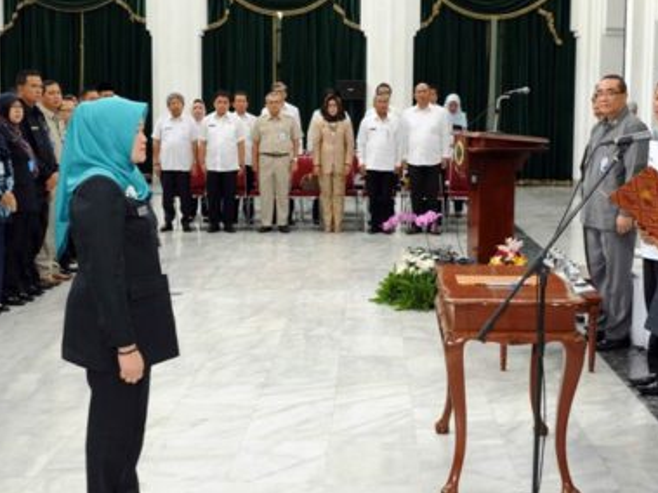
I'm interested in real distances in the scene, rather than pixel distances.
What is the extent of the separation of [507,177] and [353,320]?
1.26 metres

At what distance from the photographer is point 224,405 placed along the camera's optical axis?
515 cm

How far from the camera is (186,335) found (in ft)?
21.7

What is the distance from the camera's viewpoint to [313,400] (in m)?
5.23

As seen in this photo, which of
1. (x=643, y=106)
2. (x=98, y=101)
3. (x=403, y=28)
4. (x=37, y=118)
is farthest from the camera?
(x=403, y=28)

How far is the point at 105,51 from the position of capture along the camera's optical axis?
1559cm

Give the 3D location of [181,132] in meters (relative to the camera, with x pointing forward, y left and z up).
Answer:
(11.35, 1.42, 1.10)

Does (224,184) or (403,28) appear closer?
(224,184)

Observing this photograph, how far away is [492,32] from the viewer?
50.5ft

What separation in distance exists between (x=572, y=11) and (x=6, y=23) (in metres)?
7.47

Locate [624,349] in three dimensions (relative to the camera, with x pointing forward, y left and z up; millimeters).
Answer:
(6124, -1549, -542)

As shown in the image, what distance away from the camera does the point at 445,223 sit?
11726mm

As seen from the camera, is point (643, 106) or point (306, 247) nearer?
point (306, 247)

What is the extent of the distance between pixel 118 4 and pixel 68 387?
1082 cm

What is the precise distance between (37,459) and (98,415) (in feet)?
3.75

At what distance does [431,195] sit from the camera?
36.4 feet

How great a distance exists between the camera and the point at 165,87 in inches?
594

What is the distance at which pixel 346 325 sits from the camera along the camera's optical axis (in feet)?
22.6

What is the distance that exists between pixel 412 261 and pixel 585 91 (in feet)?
27.1

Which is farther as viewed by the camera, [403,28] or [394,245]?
[403,28]

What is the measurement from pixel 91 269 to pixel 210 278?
5.45 m

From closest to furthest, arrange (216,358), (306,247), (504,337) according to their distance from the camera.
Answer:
(504,337)
(216,358)
(306,247)

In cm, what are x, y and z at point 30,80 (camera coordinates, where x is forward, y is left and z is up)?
(784, 199, 110)
